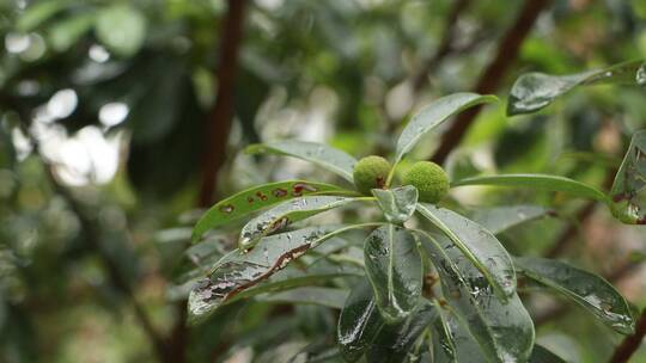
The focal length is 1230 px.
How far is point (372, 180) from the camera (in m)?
0.486
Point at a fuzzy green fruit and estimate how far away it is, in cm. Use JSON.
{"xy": [427, 180], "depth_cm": 47.7}
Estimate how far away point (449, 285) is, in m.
0.459
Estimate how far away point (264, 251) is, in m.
0.460
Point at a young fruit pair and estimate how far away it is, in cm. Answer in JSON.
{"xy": [413, 177], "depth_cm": 47.9}
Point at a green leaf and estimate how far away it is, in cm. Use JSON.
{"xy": [254, 268], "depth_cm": 45.4}
